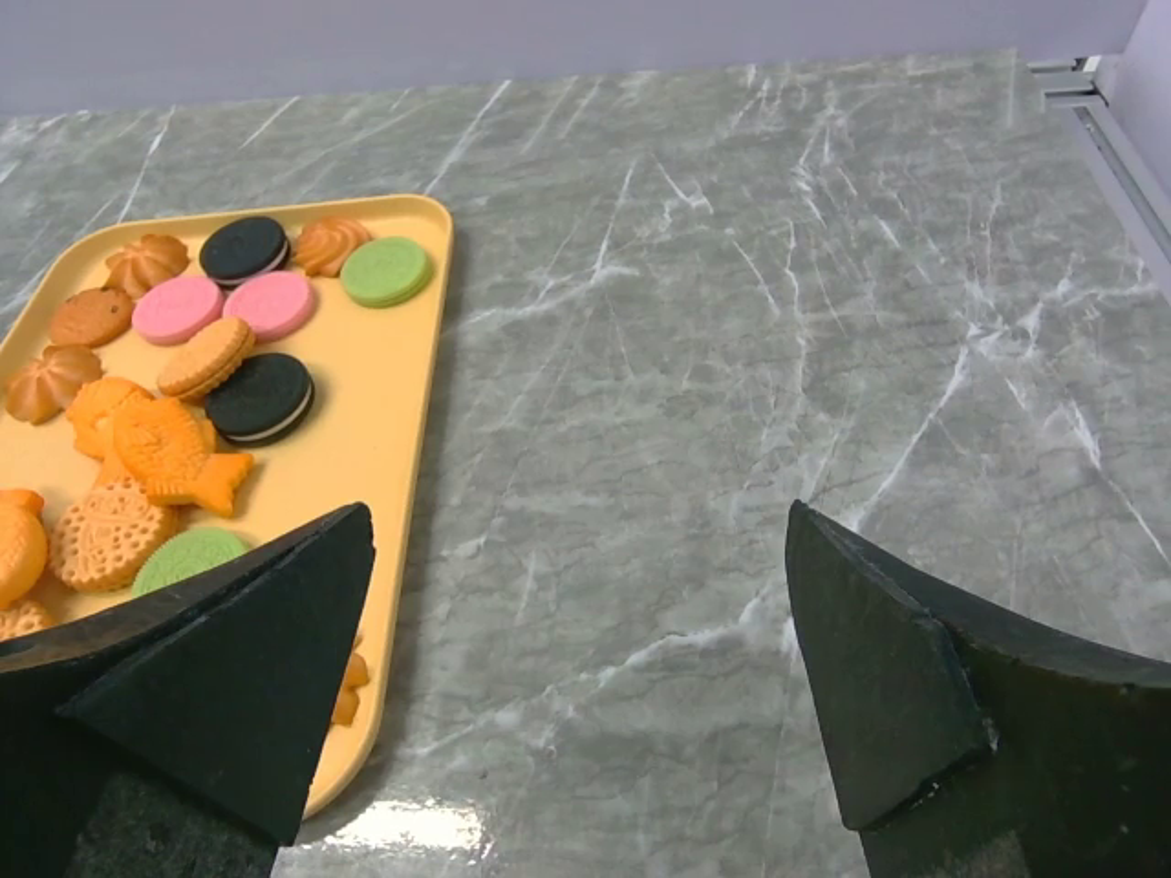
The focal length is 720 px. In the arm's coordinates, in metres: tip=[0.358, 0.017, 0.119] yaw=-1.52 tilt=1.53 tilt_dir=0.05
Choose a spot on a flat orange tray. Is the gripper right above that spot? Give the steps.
Flat orange tray: pixel (394, 403)
Spot straight below the gripper: (623, 693)
Gap right in the image ≈ -0.099 m
Gap up in the image ≈ 0.127 m
Image right, in the arm's axes = (cos(yaw), sin(yaw)) = (cos(-1.52), sin(-1.52)) = (0.051, -0.999)
Image up, in the arm's axes = (-sin(yaw), cos(yaw)) = (0.999, 0.051)
Move = gap right × image right + gap up × image up = -0.099 × (0.051, -0.999) + 0.127 × (0.999, 0.051) = (0.122, 0.105) m
New position = tip + move = (0.358, 0.017) + (0.122, 0.105) = (0.480, 0.122) m
Distance to move = √(0.122² + 0.105²) = 0.161 m
Lined up (within 0.02 m)? 0.161 ≥ 0.02, so no
